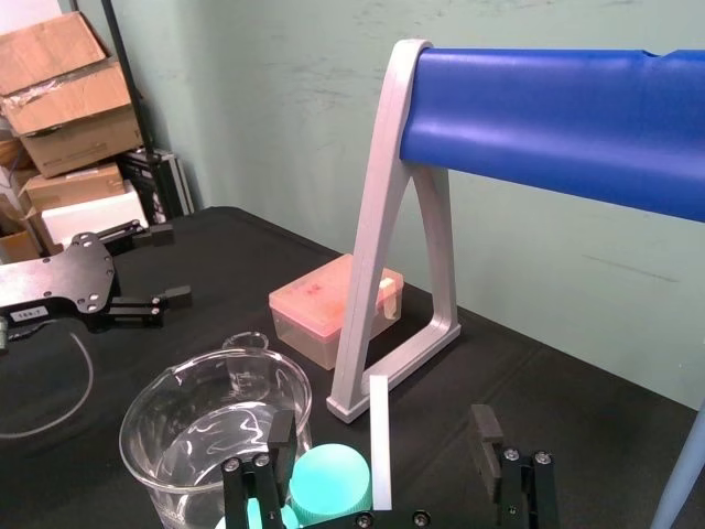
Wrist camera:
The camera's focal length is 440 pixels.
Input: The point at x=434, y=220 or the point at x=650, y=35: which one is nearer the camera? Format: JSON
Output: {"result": "point at x=434, y=220"}
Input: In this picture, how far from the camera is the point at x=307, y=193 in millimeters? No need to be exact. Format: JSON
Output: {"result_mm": 1104}
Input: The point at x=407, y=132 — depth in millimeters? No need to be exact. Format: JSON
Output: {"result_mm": 283}
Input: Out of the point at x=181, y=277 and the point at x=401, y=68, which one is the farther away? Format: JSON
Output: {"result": "point at x=181, y=277"}
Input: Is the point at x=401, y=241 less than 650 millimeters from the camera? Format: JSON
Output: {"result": false}
